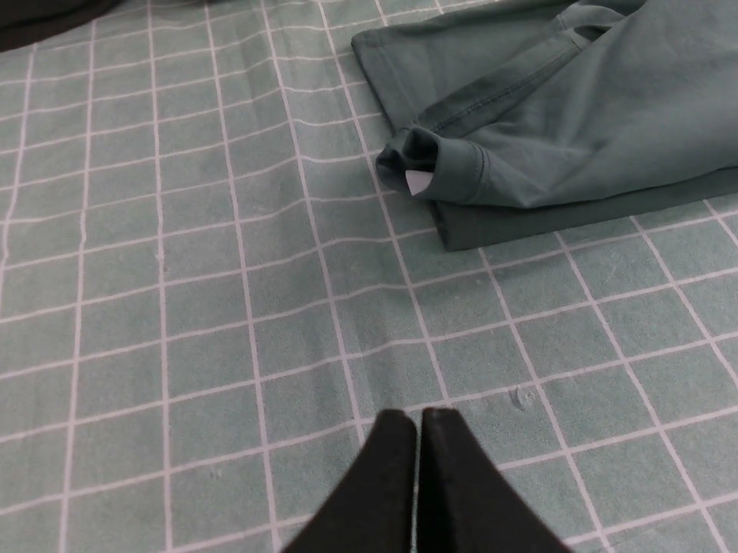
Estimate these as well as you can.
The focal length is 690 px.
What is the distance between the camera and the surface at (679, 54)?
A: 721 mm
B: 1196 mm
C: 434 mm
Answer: C: 434 mm
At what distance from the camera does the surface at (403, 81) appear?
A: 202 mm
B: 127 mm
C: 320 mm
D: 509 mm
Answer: D: 509 mm
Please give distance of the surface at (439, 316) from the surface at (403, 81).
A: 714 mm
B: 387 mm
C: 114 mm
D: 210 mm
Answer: D: 210 mm
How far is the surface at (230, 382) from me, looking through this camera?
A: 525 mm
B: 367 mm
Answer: B: 367 mm
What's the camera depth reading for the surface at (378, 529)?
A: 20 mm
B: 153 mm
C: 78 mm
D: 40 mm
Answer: C: 78 mm
